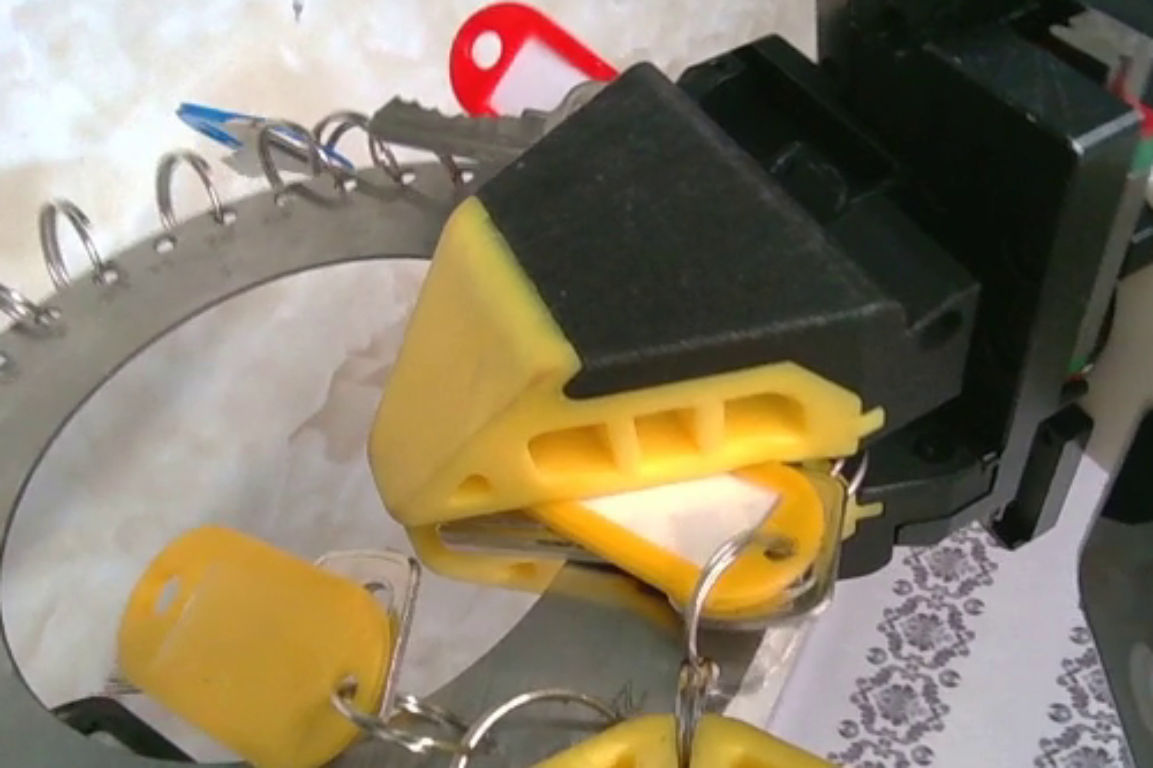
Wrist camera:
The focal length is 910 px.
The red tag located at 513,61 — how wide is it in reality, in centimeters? 1.7 cm
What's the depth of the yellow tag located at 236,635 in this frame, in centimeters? 10.7 cm
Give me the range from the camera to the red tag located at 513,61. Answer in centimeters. 15.5 cm
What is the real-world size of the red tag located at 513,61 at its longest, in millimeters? 26 mm
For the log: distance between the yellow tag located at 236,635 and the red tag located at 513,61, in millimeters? 103 mm
